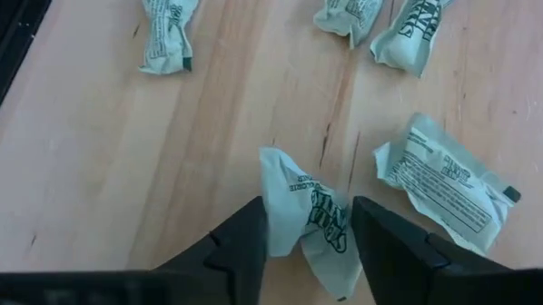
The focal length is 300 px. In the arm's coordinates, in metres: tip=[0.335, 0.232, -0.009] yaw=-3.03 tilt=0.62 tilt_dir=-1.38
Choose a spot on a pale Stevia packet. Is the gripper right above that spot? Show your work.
Pale Stevia packet: pixel (459, 193)
Spot straight below the gripper: (318, 212)
Offset right in the picture ≈ 0.051 m
Offset up in the picture ≈ 0.006 m
Picture right, in the arm's axes = (cos(yaw), sin(yaw)) = (cos(-3.03), sin(-3.03)) = (-0.994, -0.111)
Picture up, in the arm's axes = (-sin(yaw), cos(yaw)) = (0.111, -0.994)
Move = offset right · picture right + offset up · picture up = 0.051 · (-0.994, -0.111) + 0.006 · (0.111, -0.994) = (-0.050, -0.012) m
Target = tip + move = (0.335, 0.232) + (-0.050, -0.012) = (0.285, 0.220) m
Distance to move = √((-0.050)² + (-0.012)²) = 0.051 m
Lined up (within 0.02 m)? 0.051 ≥ 0.02, so no
